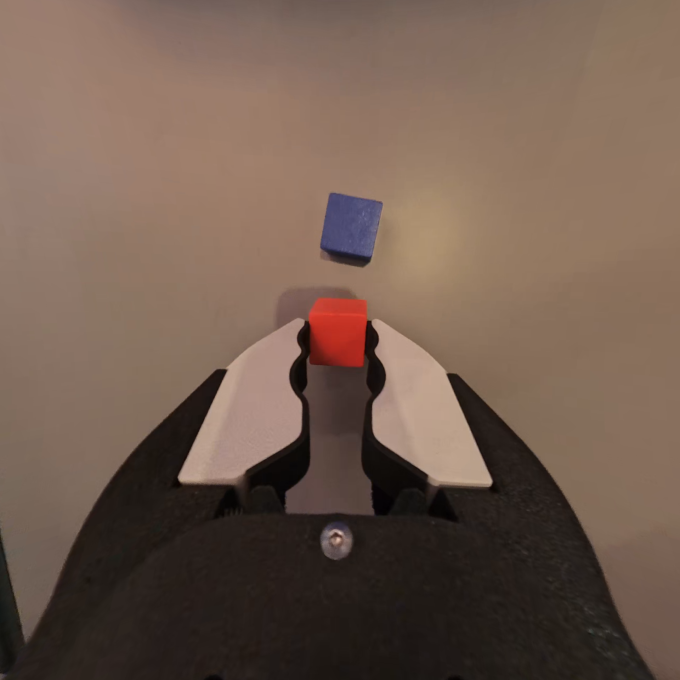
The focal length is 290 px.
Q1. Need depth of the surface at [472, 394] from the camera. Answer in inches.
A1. 3.4 in.

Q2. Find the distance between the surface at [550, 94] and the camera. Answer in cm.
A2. 13.6 cm.

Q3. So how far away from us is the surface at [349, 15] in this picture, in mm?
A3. 137 mm.

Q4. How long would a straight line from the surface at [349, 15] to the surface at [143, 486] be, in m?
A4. 0.207 m.

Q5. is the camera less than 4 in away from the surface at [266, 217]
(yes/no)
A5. No.

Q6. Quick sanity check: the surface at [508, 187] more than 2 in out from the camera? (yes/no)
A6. Yes.

